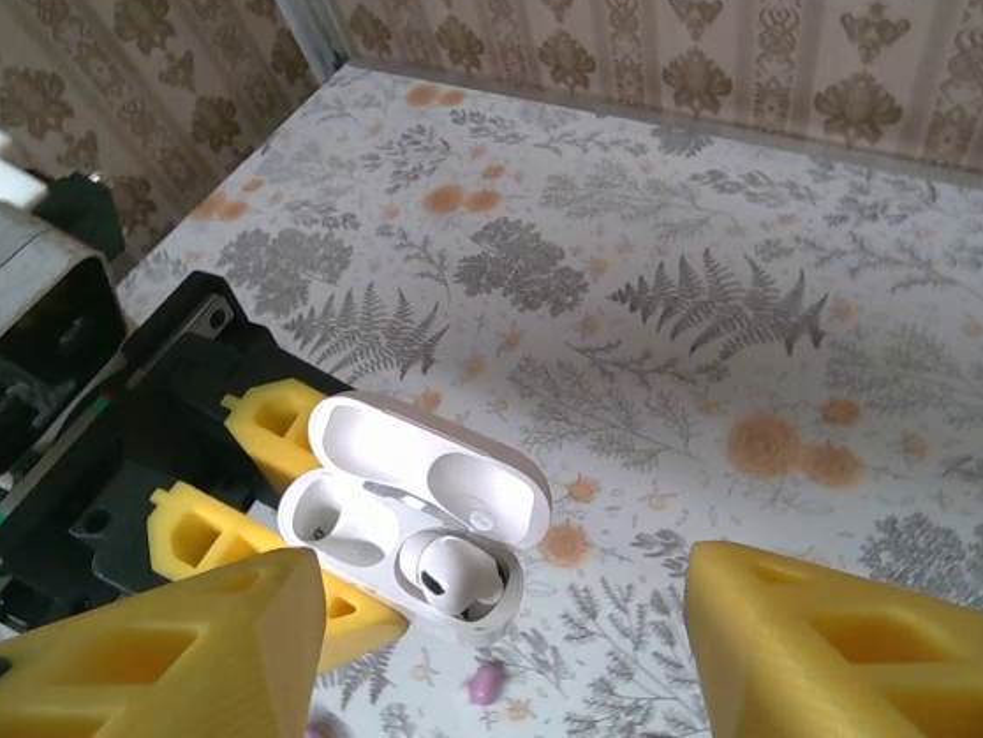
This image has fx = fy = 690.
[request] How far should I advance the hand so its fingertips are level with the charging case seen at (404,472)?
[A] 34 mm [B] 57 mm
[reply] [B] 57 mm
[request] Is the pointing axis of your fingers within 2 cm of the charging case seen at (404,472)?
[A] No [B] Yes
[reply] [A] No
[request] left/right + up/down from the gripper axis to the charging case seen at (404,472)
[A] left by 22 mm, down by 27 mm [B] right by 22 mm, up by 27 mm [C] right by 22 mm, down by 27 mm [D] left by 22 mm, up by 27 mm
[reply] [A] left by 22 mm, down by 27 mm
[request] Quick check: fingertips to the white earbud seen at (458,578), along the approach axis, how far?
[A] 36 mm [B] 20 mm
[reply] [A] 36 mm
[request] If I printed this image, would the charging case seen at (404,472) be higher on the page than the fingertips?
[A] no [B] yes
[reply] [B] yes
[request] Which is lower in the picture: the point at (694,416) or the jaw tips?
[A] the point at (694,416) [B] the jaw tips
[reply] [B] the jaw tips
